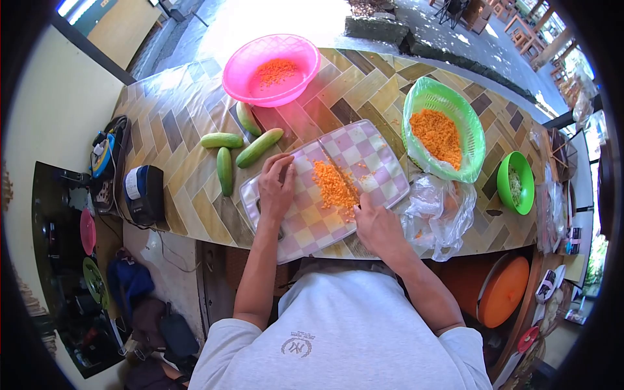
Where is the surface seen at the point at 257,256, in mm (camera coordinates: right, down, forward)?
(-106, 134, 375)

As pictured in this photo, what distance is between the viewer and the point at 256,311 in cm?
34.7

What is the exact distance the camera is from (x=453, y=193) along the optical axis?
387 millimetres

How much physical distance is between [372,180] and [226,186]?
33.1 cm

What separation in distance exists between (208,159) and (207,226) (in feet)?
0.57

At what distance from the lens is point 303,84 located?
0.40m

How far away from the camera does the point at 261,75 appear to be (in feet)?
1.65

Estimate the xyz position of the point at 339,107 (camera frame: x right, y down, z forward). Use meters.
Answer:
(0.075, -0.211, 0.478)

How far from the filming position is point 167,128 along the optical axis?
50.5 centimetres

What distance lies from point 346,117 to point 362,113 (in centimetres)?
4.6

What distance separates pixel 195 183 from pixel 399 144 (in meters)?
0.54

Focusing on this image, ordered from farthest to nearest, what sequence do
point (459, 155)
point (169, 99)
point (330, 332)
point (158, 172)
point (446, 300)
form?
point (169, 99)
point (158, 172)
point (459, 155)
point (446, 300)
point (330, 332)

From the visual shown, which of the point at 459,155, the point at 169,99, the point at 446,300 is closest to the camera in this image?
the point at 446,300

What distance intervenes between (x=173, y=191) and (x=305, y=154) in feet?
1.26

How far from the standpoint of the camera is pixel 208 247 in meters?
0.74

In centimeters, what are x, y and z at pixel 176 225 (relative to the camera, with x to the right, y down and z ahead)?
(-36.5, 9.7, 45.5)

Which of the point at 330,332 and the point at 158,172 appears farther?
the point at 158,172

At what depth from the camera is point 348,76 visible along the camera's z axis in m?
0.49

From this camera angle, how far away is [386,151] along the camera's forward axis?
0.43 metres

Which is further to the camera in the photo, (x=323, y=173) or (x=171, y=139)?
(x=171, y=139)

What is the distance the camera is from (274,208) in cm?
38.6

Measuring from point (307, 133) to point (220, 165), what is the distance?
8.75 inches

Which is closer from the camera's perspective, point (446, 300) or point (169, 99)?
point (446, 300)
